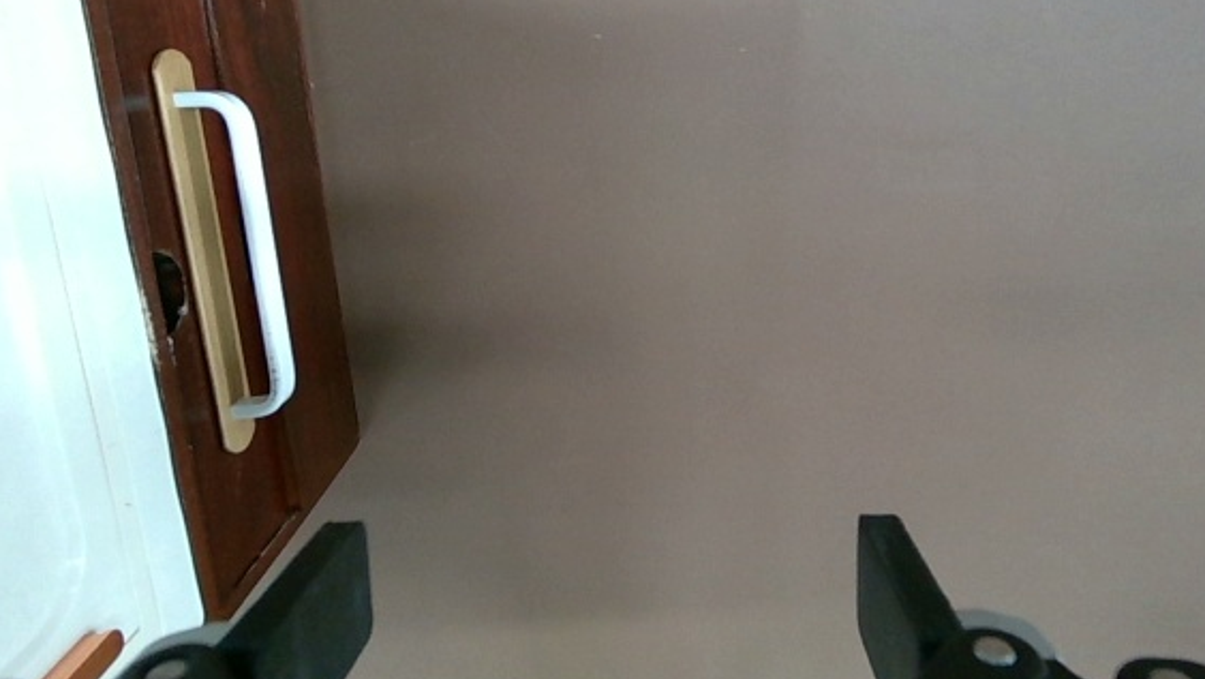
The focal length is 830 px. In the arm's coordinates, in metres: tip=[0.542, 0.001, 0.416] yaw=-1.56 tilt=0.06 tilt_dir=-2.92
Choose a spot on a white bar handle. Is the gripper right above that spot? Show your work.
White bar handle: pixel (227, 106)
Going straight down, the gripper lands at: (640, 171)
Gap right in the picture ≈ -0.195 m
Gap up in the picture ≈ 0.057 m
Picture right, in the arm's axes = (cos(yaw), sin(yaw)) = (cos(-1.56), sin(-1.56)) = (0.011, -1.000)
Picture up, in the arm's axes = (-sin(yaw), cos(yaw)) = (1.000, 0.011)
Move = gap right · picture right + gap up · picture up = -0.195 · (0.011, -1.000) + 0.057 · (1.000, 0.011) = (0.055, 0.196) m
New position = tip + move = (0.542, 0.001) + (0.055, 0.196) = (0.597, 0.197) m
Length of the move = √(0.055² + 0.196²) = 0.204 m
Lined up (within 0.02 m)? 0.204 ≥ 0.02, so no
